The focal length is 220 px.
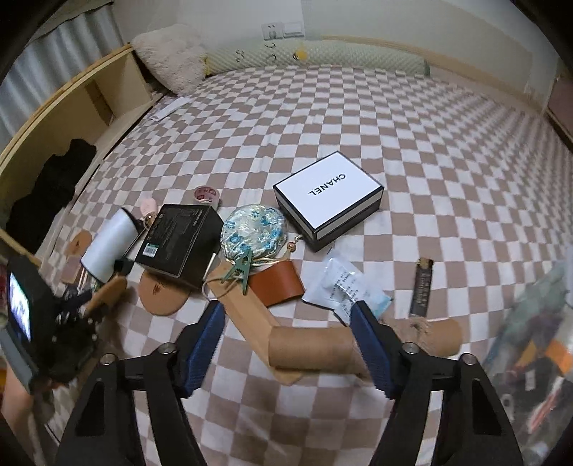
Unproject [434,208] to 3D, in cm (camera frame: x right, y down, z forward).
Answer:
(22.6, -5.9, 28.4)

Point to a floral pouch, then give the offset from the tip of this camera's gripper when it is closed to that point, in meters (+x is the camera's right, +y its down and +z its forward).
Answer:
(253,233), offset (-0.048, -0.054, 0.160)

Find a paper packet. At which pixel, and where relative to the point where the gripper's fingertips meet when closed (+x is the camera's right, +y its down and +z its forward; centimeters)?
(344,287), offset (5.9, 0.7, 10.0)

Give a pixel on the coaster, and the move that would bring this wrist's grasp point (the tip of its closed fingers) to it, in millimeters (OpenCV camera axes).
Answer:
(107, 292), offset (-251, 27, 97)

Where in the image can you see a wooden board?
(251, 315)

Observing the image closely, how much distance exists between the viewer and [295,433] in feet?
0.573

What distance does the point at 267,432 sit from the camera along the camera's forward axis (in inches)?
7.00

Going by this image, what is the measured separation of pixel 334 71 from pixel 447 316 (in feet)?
2.526

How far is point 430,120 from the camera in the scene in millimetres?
398

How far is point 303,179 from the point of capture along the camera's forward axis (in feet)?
0.929

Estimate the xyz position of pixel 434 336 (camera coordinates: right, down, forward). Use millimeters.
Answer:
(140, 86, 165)

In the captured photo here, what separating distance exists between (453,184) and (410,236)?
0.160m

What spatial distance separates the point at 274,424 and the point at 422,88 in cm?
90.8

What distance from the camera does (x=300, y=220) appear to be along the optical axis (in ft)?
0.868

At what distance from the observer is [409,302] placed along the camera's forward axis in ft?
0.754

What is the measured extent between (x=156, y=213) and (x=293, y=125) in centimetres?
32.6

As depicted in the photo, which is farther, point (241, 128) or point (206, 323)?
point (241, 128)

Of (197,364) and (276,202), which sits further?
(276,202)

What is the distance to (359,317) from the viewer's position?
10.1cm

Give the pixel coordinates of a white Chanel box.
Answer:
(328,197)

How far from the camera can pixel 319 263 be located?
27.8 cm

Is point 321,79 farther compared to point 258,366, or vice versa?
point 321,79
